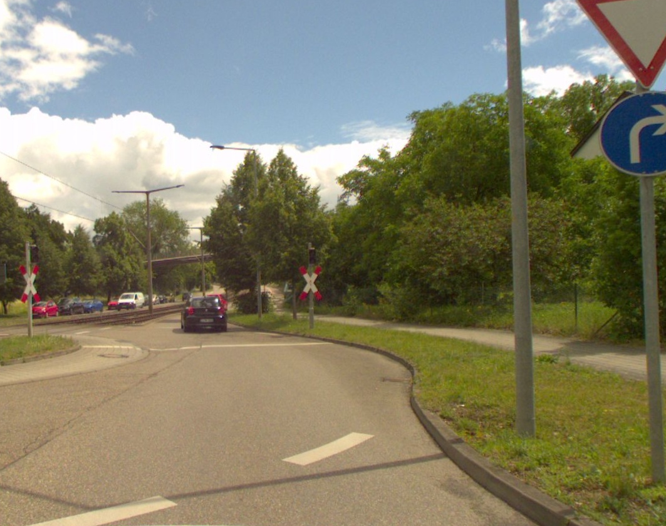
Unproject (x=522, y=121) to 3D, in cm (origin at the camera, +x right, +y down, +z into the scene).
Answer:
(181, -142, 717)

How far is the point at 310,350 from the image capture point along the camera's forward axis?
16834 mm

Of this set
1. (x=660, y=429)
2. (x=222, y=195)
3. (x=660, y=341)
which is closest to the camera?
(x=660, y=429)

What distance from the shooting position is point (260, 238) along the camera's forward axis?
27.8m

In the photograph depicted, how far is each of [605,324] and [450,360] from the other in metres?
5.55

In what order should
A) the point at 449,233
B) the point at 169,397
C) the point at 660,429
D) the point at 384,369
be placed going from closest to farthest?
1. the point at 660,429
2. the point at 169,397
3. the point at 384,369
4. the point at 449,233

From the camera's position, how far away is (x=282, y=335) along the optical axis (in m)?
22.5

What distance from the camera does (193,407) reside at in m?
7.95

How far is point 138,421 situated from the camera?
22.8 feet

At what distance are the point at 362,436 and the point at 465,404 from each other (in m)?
1.79

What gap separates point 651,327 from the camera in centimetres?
1509

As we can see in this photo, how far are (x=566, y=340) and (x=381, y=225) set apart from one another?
1880cm

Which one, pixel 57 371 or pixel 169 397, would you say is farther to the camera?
pixel 57 371

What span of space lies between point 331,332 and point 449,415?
1319 centimetres

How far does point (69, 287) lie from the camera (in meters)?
64.0

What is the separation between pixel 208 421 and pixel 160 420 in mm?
593

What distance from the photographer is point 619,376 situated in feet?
33.1

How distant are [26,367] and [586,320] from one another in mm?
13272

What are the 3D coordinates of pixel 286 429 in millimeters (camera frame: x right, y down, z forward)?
(-581, 1918, 7147)

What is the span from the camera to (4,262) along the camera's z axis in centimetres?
4388

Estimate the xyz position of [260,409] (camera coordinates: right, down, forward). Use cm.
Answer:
(-100, 194, 808)

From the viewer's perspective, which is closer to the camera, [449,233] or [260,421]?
[260,421]

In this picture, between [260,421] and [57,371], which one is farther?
[57,371]
